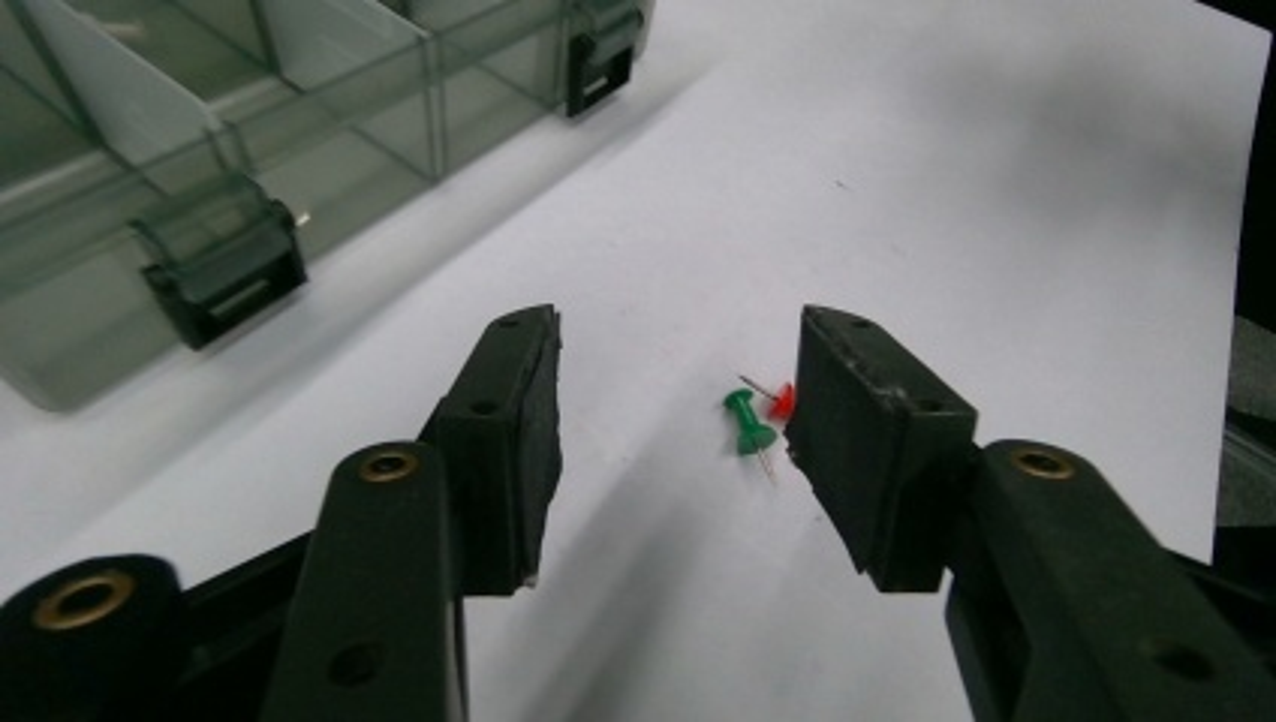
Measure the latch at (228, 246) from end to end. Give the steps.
Physical size ≈ 2.6 cm
Opposite edges: (155, 291), (286, 212)
Apparent size = √((286 − 155)² + (291 − 212)²) = 153 px
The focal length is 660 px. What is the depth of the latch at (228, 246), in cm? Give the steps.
Depth = focal length × physical size / apparent size = 660 × 2.6 / 153 = 11.2 cm
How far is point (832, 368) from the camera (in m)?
0.09
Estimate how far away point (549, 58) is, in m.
0.18
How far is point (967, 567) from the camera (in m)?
0.07
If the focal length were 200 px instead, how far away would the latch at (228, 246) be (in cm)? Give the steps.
Depth = focal length × physical size / apparent size = 200 × 2.6 / 153 = 3.4 cm
